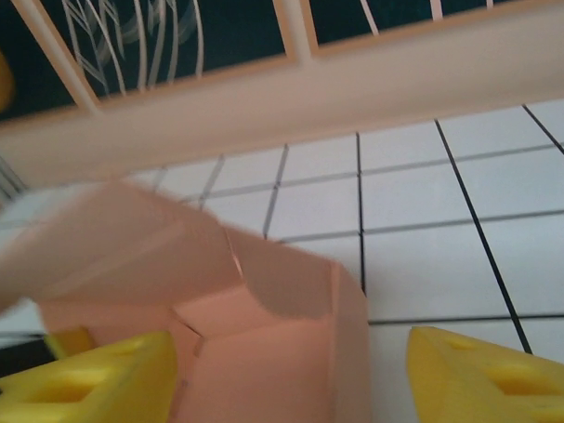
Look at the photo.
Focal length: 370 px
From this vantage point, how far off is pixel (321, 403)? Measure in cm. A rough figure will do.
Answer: 23 cm
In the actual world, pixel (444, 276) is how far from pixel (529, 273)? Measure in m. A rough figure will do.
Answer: 0.06 m
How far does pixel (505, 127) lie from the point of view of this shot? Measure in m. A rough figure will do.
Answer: 0.42 m
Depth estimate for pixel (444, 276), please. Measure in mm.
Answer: 285 mm
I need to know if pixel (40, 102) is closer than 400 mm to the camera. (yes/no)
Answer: No
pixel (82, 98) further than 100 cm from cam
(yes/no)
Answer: No
